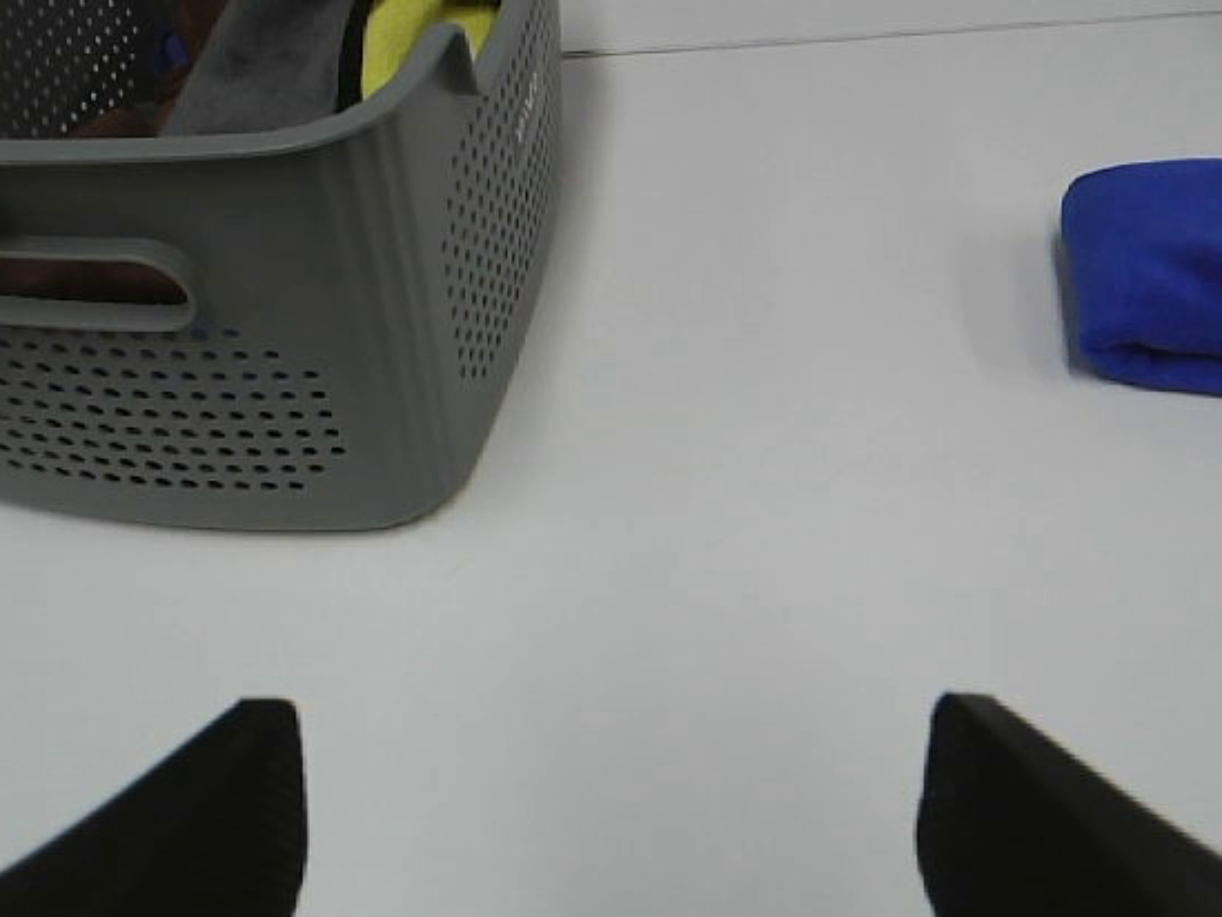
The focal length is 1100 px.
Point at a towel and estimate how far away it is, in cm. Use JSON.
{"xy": [1207, 272], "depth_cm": 46.3}
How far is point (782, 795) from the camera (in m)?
0.375
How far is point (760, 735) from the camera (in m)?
0.389
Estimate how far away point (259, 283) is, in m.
0.346
